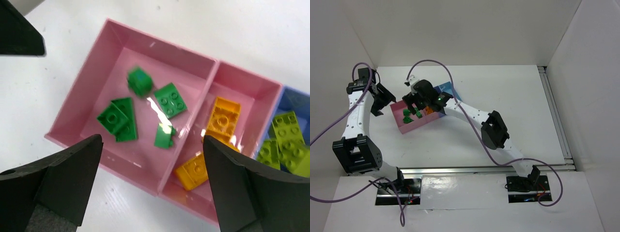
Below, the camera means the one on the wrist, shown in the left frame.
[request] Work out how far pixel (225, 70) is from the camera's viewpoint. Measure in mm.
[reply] 230 mm
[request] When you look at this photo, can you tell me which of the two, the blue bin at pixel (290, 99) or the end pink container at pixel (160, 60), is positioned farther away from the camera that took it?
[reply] the end pink container
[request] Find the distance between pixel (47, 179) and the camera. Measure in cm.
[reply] 7.7 cm
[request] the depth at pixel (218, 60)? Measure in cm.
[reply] 21.5 cm
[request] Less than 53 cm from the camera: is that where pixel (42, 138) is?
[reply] yes
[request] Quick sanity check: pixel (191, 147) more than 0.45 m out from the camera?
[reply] no
